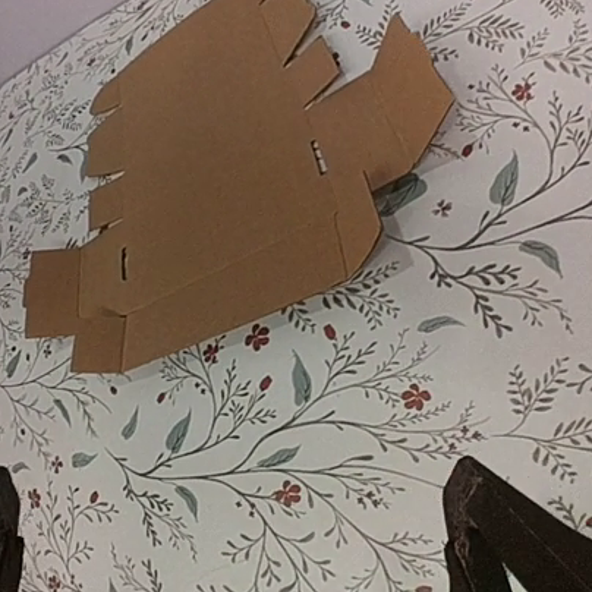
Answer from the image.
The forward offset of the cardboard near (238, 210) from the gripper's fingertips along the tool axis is 25.7 cm.
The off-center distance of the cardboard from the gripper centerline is 0.9 cm right.
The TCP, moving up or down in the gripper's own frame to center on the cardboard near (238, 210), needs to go 3.7 cm down.
